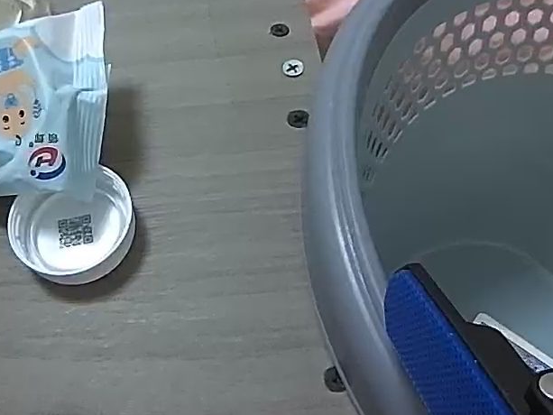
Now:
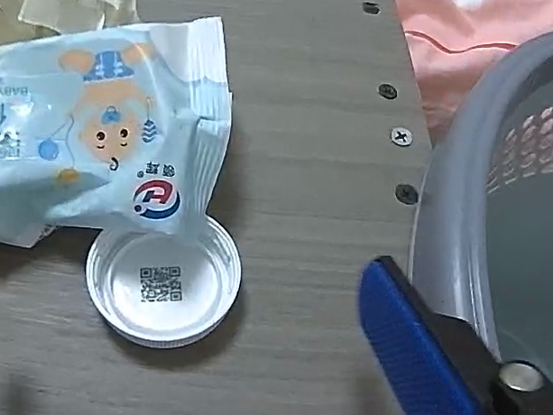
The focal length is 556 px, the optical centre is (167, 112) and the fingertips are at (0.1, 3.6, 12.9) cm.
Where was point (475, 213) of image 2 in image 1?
[344, 149]
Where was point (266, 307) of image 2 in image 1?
[167, 237]
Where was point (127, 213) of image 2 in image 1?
[26, 178]
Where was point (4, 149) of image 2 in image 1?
out of view
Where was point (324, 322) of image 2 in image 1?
[222, 243]
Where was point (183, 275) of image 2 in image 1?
[93, 221]
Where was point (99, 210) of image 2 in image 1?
[6, 179]
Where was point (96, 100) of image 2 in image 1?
out of view
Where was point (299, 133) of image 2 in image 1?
[197, 82]
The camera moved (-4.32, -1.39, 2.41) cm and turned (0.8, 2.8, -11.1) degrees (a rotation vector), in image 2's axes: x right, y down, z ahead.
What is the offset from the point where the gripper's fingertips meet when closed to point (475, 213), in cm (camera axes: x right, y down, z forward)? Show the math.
Same point in image 1: (344, 149)
Lens distortion: too large to triangulate
Depth ≈ 13.6 cm
Right of the camera ≈ 8.6 cm
Down from the camera ≈ 2.8 cm
From the fingertips = (right, down, depth) - fingertips = (8.6, 2.8, 13.6) - (0.1, 3.6, 12.9) = (8.5, -0.8, 0.7) cm
Between the fingers? no
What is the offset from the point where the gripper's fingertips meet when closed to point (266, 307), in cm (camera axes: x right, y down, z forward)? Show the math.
Same point in image 1: (167, 237)
Lens distortion: large, but it has little effect on this depth
With the camera's turn undone = (167, 237) rotated by (-0.8, -2.8, 11.1) degrees = (115, 240)
Disparity in x = 115 - 266 = -151 px
Pixels from centre = 115 - 167 = -52 px
Depth = (focal length × move right - pixels from centre × move ahead) / disparity = (556 × (-4.32) - (-52) × 2.41) / (-151) = (-2401.92 - (-125.32)) / (-151) = -2276.6 / (-151) = 15.1 cm
Right of the camera ≈ 2.9 cm
Down from the camera ≈ 5.6 cm
From the fingertips = (right, down, depth) - fingertips = (2.9, 5.6, 15.1) - (0.1, 3.6, 12.9) = (2.8, 2.0, 2.2) cm
Between the fingers? no
